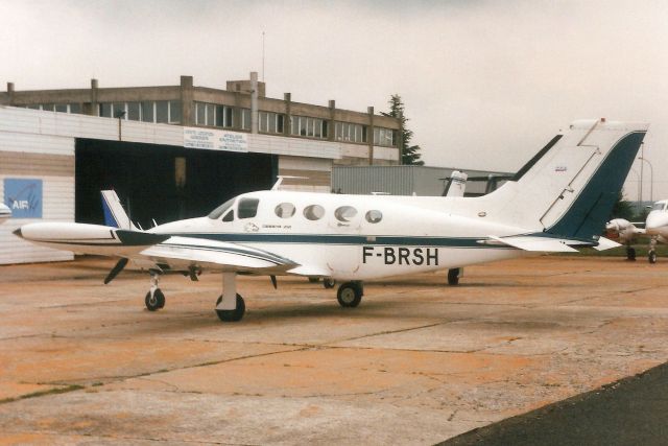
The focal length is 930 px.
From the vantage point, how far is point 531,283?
28.6 m

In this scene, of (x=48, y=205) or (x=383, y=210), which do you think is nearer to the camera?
(x=383, y=210)

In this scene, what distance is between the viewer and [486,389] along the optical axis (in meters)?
11.2

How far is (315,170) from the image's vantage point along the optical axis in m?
49.0

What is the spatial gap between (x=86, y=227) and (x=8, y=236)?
19450mm

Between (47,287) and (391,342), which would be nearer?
(391,342)

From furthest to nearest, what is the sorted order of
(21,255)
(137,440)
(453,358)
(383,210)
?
(21,255)
(383,210)
(453,358)
(137,440)

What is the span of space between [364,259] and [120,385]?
843 cm

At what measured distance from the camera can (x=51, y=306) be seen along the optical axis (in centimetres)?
2092

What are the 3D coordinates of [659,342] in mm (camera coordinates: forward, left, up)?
(15273, -5349, -1958)

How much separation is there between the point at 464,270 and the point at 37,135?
1681 centimetres

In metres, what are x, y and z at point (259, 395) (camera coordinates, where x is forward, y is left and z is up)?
(10.79, 0.87, -2.00)

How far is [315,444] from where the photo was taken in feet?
27.9

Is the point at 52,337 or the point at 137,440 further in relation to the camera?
the point at 52,337

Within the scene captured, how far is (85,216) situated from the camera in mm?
48000

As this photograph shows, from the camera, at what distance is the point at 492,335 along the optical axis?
52.6 ft

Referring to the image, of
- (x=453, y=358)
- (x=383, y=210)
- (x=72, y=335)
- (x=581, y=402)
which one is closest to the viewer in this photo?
(x=581, y=402)

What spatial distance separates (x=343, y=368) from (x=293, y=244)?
6.77 m

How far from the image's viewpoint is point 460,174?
34844 mm

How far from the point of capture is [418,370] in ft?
41.0

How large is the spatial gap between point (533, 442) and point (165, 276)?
2322 cm

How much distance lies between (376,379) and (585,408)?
2.85 metres

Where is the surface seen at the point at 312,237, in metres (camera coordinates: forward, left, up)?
(19.20, 0.44, -0.30)
